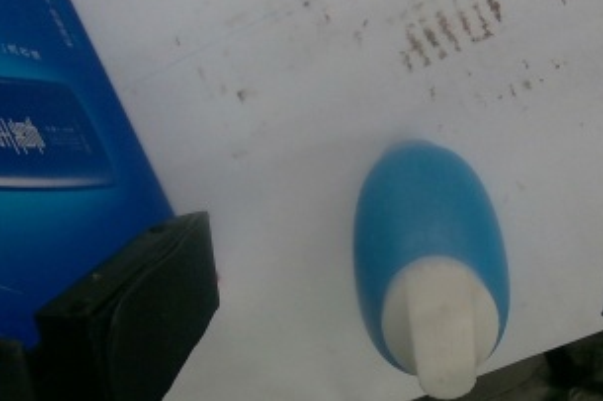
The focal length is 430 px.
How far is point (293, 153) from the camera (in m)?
0.305
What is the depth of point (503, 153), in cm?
29.6
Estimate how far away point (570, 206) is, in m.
0.298
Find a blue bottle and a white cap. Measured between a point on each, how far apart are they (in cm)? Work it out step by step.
Blue bottle: at (431, 269), depth ≈ 12.4 cm
White cap: at (439, 309), depth ≈ 11.4 cm
Difference in the image plane ≈ 0.9 cm
Depth difference = 12.4 - 11.4 = 1.0 cm
Total distance = sqrt(difference in the image plane^2 + depth difference^2) = sqrt(0.9^2 + 1.0^2) = 1.3 cm
